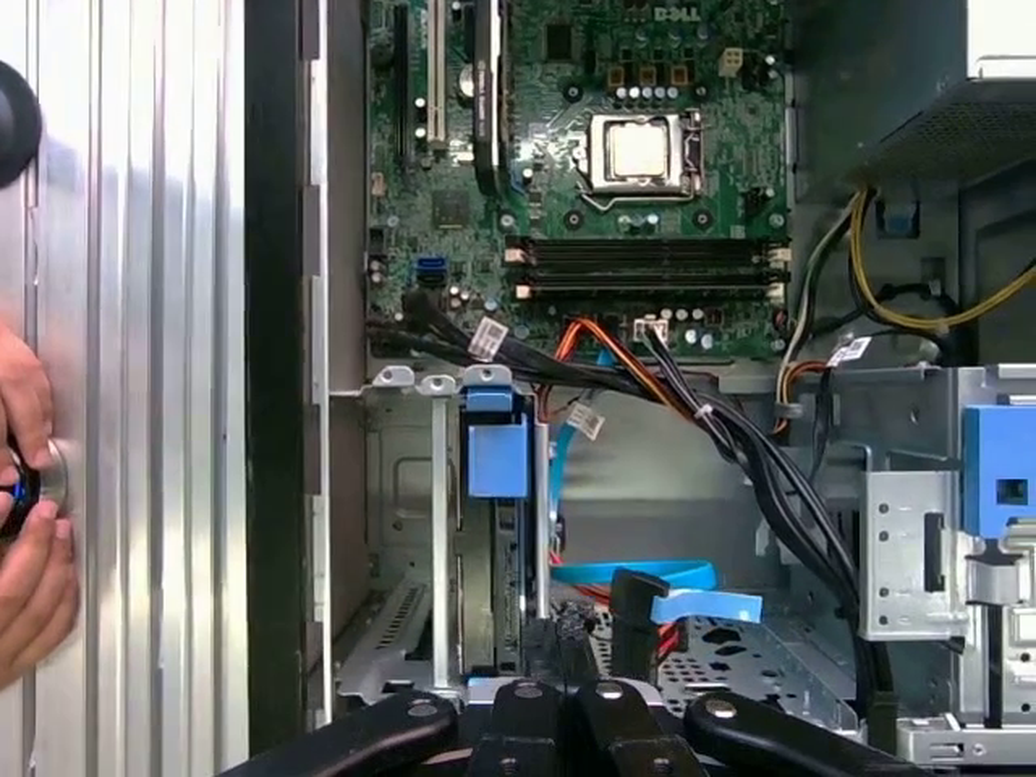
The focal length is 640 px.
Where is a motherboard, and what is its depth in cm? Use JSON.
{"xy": [577, 154], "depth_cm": 36.9}
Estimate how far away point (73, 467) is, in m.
0.393
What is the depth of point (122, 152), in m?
0.393
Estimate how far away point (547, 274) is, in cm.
36.6
